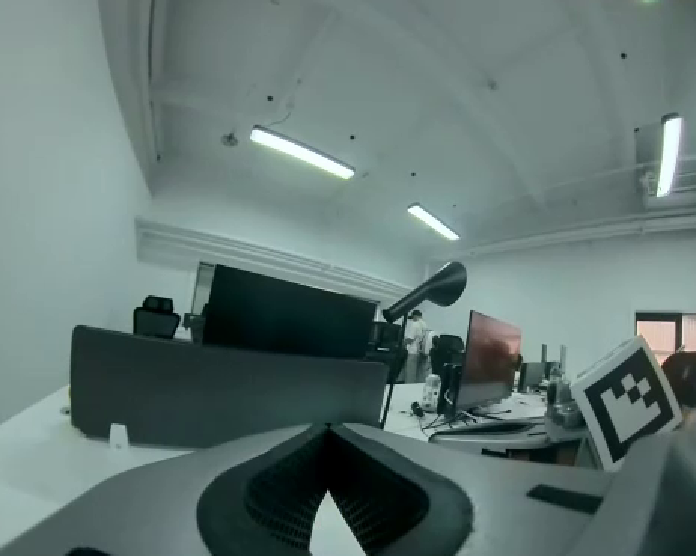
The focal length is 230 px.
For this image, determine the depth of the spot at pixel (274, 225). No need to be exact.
around 3.41 metres
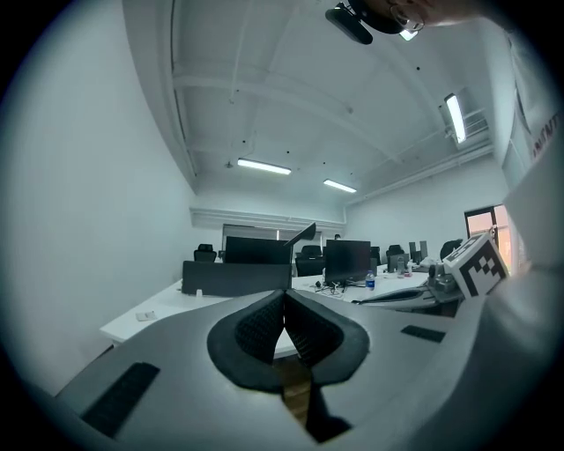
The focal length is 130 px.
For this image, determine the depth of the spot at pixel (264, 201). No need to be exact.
around 4.04 metres
